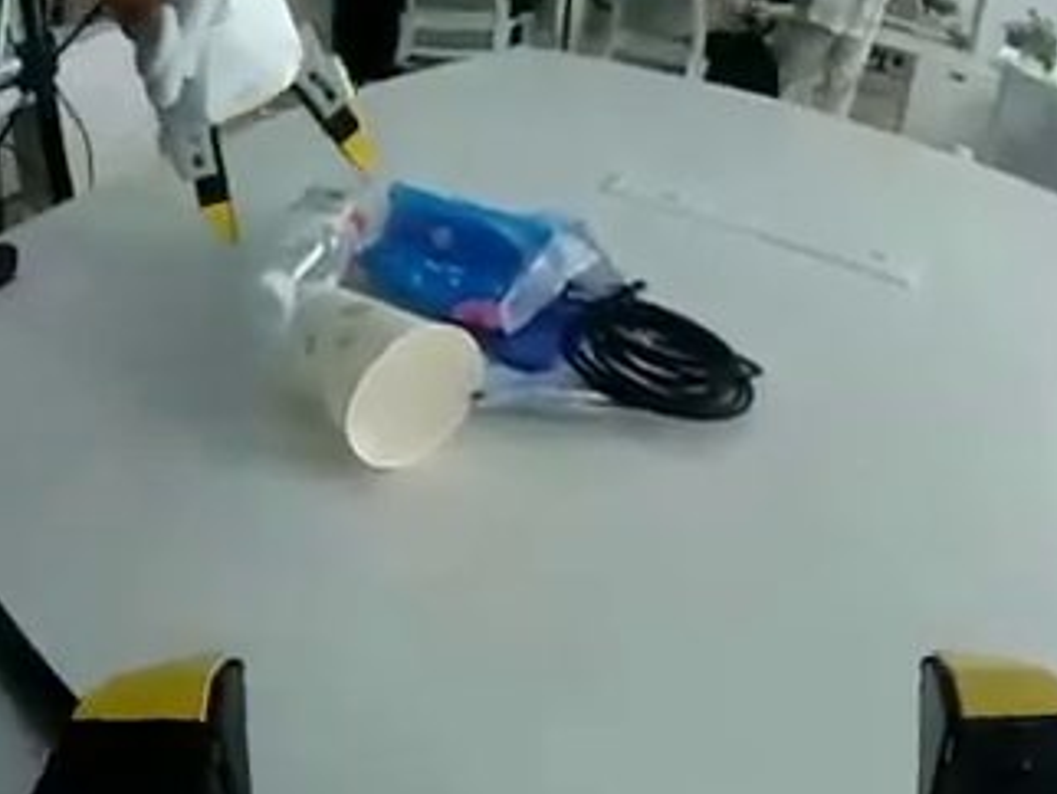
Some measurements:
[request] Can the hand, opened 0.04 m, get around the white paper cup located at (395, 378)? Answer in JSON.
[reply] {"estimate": false}
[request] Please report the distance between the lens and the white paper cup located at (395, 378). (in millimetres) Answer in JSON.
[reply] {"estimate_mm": 301}
